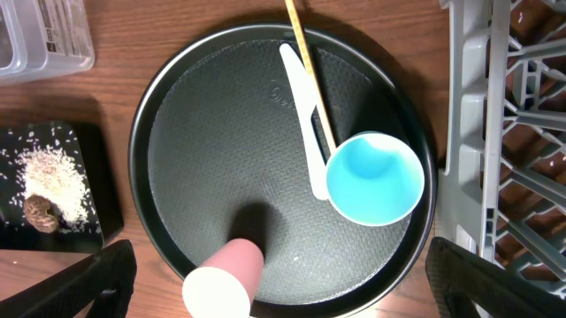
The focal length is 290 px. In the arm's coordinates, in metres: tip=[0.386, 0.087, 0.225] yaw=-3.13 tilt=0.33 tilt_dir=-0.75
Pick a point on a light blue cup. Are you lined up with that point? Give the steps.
Light blue cup: pixel (374, 172)
Where the gripper would land: (326, 163)
Offset right in the picture ≈ 0.044 m
Offset up in the picture ≈ -0.022 m
Picture right, in the arm's axes = (cos(yaw), sin(yaw)) = (cos(-3.13), sin(-3.13)) = (-1.000, -0.012)
Picture up, in the arm's axes = (-sin(yaw), cos(yaw)) = (0.012, -1.000)
Move = offset right × picture right + offset up × picture up = 0.044 × (-1.000, -0.012) + (-0.022) × (0.012, -1.000) = (-0.044, 0.021) m
Target = tip + move = (0.386, 0.087) + (-0.044, 0.021) = (0.342, 0.108) m
Distance to move = √((-0.044)² + 0.021²) = 0.049 m
Lined up (within 0.02 m)? 0.049 ≥ 0.02, so no
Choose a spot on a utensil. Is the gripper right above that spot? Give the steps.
Utensil: pixel (299, 80)
Where the gripper would land: (326, 163)
Offset right in the picture ≈ -0.037 m
Offset up in the picture ≈ 0.072 m
Picture right, in the arm's axes = (cos(yaw), sin(yaw)) = (cos(-3.13), sin(-3.13)) = (-1.000, -0.012)
Picture up, in the arm's axes = (-sin(yaw), cos(yaw)) = (0.012, -1.000)
Move = offset right × picture right + offset up × picture up = -0.037 × (-1.000, -0.012) + 0.072 × (0.012, -1.000) = (0.038, -0.072) m
Target = tip + move = (0.386, 0.087) + (0.038, -0.072) = (0.424, 0.015) m
Distance to move = √(0.038² + (-0.072)²) = 0.081 m
Lined up (within 0.02 m)? 0.081 ≥ 0.02, so no
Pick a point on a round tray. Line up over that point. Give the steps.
Round tray: pixel (218, 162)
Where the gripper would land: (326, 163)
Offset right in the picture ≈ -0.138 m
Offset up in the picture ≈ -0.022 m
Picture right, in the arm's axes = (cos(yaw), sin(yaw)) = (cos(-3.13), sin(-3.13)) = (-1.000, -0.012)
Picture up, in the arm's axes = (-sin(yaw), cos(yaw)) = (0.012, -1.000)
Move = offset right × picture right + offset up × picture up = -0.138 × (-1.000, -0.012) + (-0.022) × (0.012, -1.000) = (0.138, 0.024) m
Target = tip + move = (0.386, 0.087) + (0.138, 0.024) = (0.524, 0.111) m
Distance to move = √(0.138² + 0.024²) = 0.140 m
Lined up before moving (within 0.02 m)? 0.140 ≥ 0.02, so no
